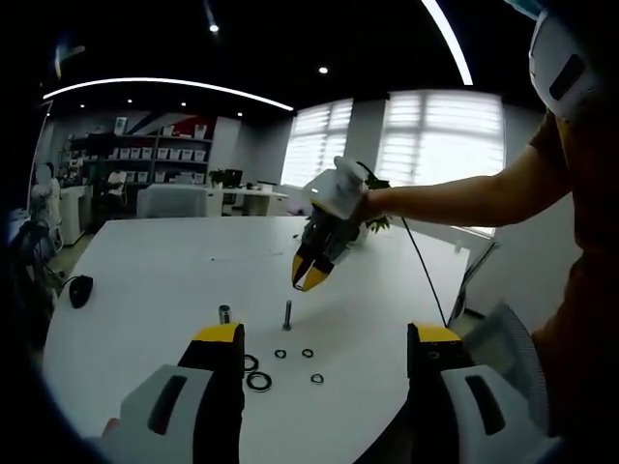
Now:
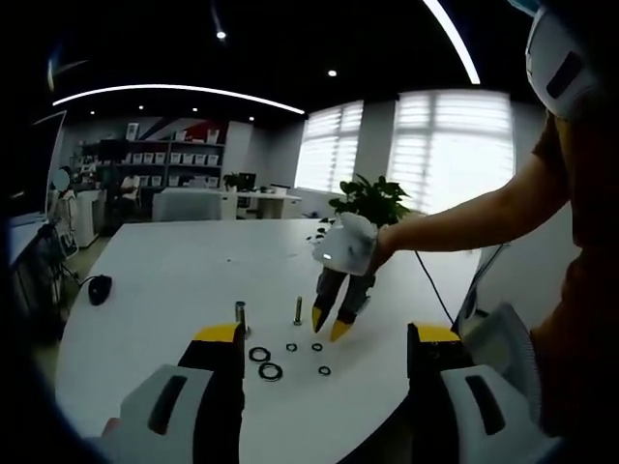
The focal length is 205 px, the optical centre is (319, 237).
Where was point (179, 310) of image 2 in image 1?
[162, 314]
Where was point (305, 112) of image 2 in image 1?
[293, 109]
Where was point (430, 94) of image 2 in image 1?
[421, 94]
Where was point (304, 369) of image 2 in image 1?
[295, 377]
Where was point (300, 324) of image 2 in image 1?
[289, 329]
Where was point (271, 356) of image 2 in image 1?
[259, 364]
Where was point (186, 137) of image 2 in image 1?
[173, 132]
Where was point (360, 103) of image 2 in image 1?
[349, 101]
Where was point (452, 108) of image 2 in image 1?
[443, 109]
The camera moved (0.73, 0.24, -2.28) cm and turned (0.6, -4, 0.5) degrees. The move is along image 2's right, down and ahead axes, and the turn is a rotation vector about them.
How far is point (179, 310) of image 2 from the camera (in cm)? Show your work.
In image 1: (162, 314)
Lens distortion: too large to triangulate
Estimated depth ≈ 32.0 cm
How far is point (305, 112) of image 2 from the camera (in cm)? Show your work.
In image 1: (293, 109)
Lens distortion: too large to triangulate
Estimated depth ≈ 413.7 cm
